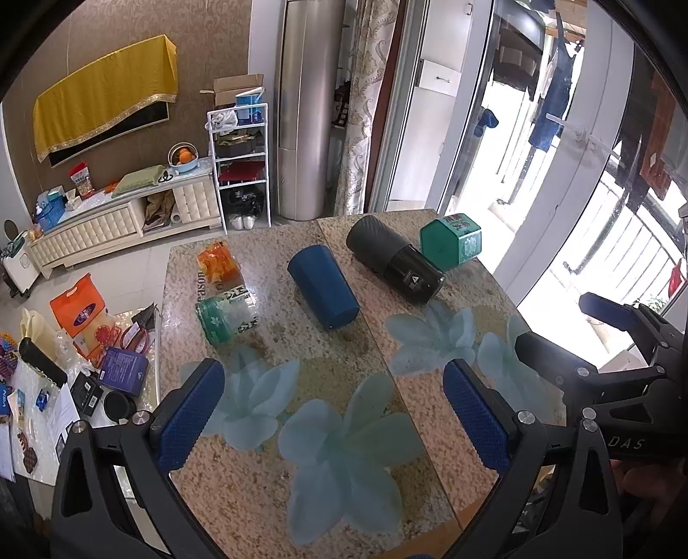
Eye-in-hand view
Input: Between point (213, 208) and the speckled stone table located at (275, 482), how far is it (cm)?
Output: The straight-line distance between the speckled stone table located at (275, 482) and point (213, 208) is 167.8 centimeters.
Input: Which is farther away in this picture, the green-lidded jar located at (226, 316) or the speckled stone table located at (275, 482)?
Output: Of the green-lidded jar located at (226, 316) and the speckled stone table located at (275, 482), the more distant from the viewpoint is the green-lidded jar.
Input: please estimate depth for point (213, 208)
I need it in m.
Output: Seen from the camera, point (213, 208) lies at a depth of 1.545 meters.
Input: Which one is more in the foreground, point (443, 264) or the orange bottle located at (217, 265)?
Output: Of point (443, 264) and the orange bottle located at (217, 265), nearest the camera position is the orange bottle located at (217, 265).
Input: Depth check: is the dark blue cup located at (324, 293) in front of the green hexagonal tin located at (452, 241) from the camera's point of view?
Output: Yes
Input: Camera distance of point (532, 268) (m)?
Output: Looking through the camera, point (532, 268) is about 0.763 meters away.
